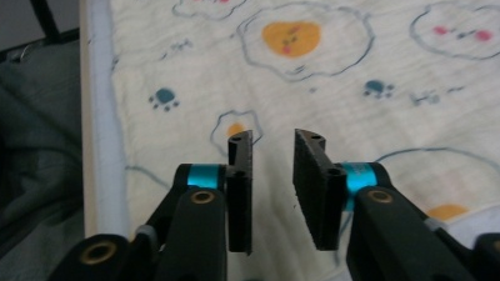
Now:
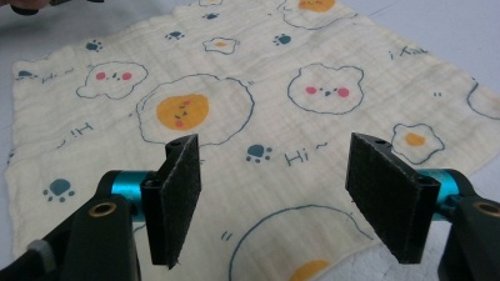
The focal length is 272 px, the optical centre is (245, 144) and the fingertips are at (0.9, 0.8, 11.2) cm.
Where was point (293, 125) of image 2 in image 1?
[419, 65]
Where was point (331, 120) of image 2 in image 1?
[467, 64]
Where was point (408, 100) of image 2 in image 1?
out of view
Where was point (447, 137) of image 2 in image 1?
out of view
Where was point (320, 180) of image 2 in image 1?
[455, 125]
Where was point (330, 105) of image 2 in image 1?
[465, 48]
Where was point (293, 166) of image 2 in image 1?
[420, 107]
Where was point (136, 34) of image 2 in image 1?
out of view
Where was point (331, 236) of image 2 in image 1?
[471, 184]
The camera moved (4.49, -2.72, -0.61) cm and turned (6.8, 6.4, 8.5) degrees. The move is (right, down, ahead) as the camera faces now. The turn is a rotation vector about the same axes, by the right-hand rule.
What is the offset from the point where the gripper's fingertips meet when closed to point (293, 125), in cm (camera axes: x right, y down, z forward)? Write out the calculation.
Match in image 1: (419, 65)
Lens distortion: small
With the camera's turn undone = (419, 65) rotated by (-6.8, -6.4, -8.5) degrees = (365, 82)
Disparity in x = 365 - 293 = 72 px
Pixels from centre = 365 - 245 = 120 px
Depth = (focal length * move right - pixels from centre * move ahead) / disparity = (272 * 4.49 - 120 * (-0.61)) / 72 = (1221.28 - (-73.2)) / 72 = 1294.48 / 72 = 18.0 cm
Right of the camera = (x - centre x) * depth / focal length = (293 - 245) * 18.0 / 272 = 3.2 cm
Down from the camera = (y - centre y) * depth / focal length = (125 - 144) * 18.0 / 272 = -1.3 cm
From the fingertips = (right, down, depth) - fingertips = (3.2, -1.3, 18.0) - (0.9, 0.8, 11.2) = (2.3, -2.1, 6.8) cm
Would closing now pinch that exact spot? no
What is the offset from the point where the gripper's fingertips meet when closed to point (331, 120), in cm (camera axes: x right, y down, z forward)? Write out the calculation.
Match in image 1: (467, 64)
Lens distortion: small
With the camera's turn undone = (467, 64) rotated by (-6.8, -6.4, -8.5) degrees = (405, 76)
Disparity in x = 405 - 331 = 74 px
Pixels from centre = 405 - 245 = 160 px
Depth = (focal length * move right - pixels from centre * move ahead) / disparity = (272 * 4.49 - 160 * (-0.61)) / 74 = (1221.28 - (-97.6)) / 74 = 1318.88 / 74 = 17.8 cm
Right of the camera = (x - centre x) * depth / focal length = (331 - 245) * 17.8 / 272 = 5.6 cm
Down from the camera = (y - centre y) * depth / focal length = (120 - 144) * 17.8 / 272 = -1.6 cm
From the fingertips = (right, down, depth) - fingertips = (5.6, -1.6, 17.8) - (0.9, 0.8, 11.2) = (4.7, -2.4, 6.6) cm
Would closing now pinch that exact spot? no
